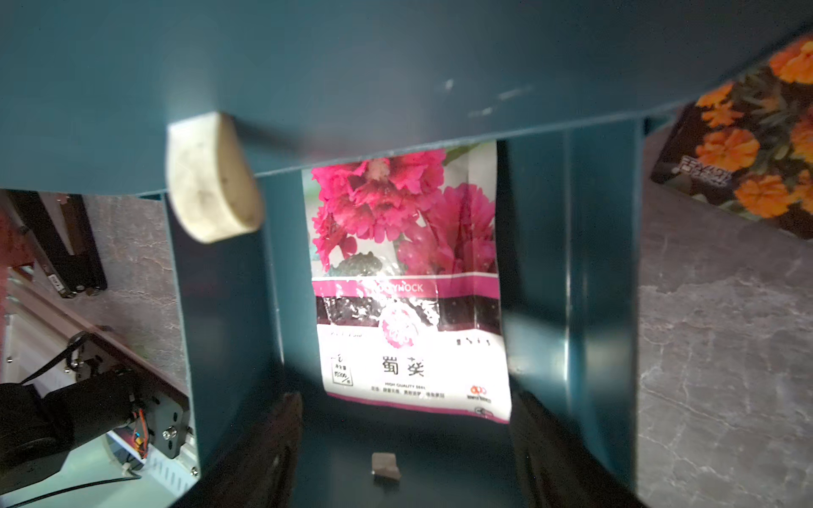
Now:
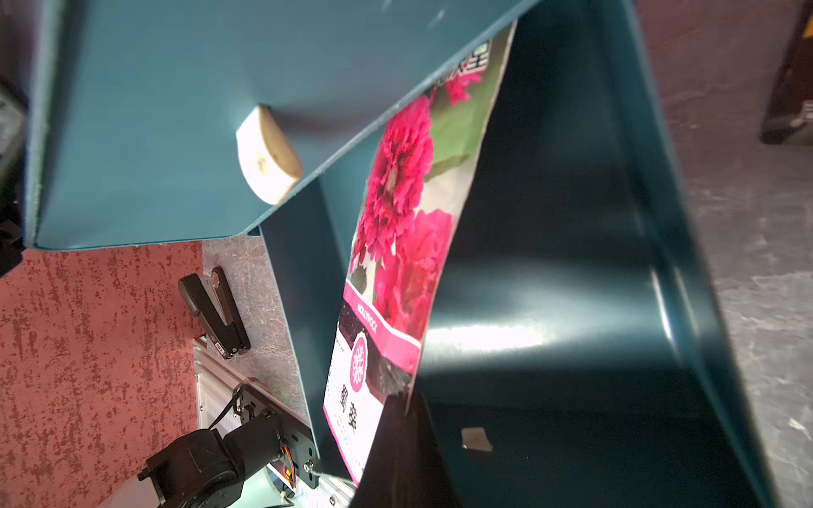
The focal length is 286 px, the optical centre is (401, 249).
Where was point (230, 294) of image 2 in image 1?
[84, 216]
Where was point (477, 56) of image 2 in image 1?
moved
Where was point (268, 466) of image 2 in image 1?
[110, 434]
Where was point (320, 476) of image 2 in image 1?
[184, 444]
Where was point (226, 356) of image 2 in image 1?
[66, 294]
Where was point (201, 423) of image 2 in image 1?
[7, 377]
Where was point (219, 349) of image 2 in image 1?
[55, 284]
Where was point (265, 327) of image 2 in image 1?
[135, 265]
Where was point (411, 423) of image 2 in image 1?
on the gripper
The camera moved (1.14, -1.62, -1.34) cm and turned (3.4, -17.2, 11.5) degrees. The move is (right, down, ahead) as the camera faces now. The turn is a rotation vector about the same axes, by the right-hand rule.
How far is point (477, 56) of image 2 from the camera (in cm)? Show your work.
Same point in image 1: it moved, so can't triangulate
Depth by eye: about 8.6 cm
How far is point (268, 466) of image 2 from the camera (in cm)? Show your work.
Same point in image 1: (110, 434)
Lens distortion: small, but non-square pixels can throw off triangulation
Depth by eye: about 42.6 cm
